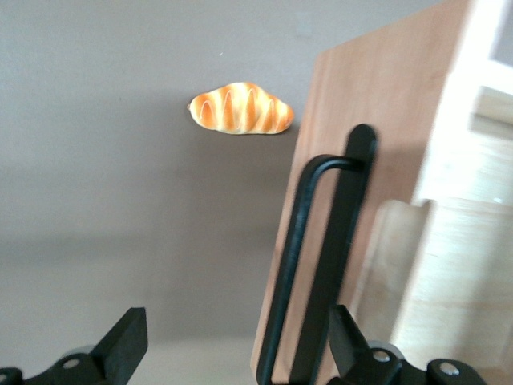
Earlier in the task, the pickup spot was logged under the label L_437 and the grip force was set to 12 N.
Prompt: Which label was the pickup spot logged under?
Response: The pickup spot was logged under L_437.

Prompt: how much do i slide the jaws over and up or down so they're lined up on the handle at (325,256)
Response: 2 inches right / 0 inches up

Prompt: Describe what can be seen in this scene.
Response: A bread-like item with a golden-brown striped top lies on a plain grey surface. To its right is a light wooden piece of furniture with a long black handle on its front. Two dark gripper fingers show at the bottom edge of the view.

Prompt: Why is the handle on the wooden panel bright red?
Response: It isn't red; it's black.

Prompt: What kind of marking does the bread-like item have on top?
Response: Golden-brown diagonal stripes

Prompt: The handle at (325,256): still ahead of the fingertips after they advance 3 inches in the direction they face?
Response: no

